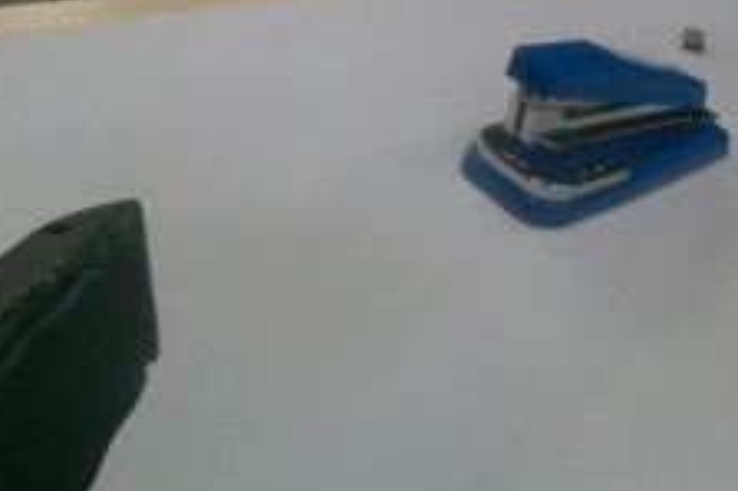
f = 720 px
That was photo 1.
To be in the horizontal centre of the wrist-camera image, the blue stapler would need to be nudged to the left.
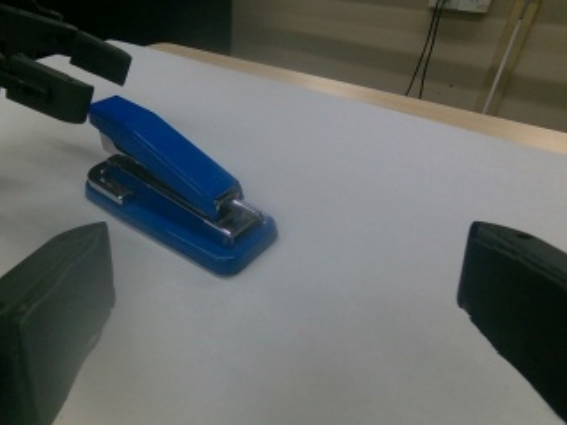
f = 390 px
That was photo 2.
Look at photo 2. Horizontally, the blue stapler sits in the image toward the left.
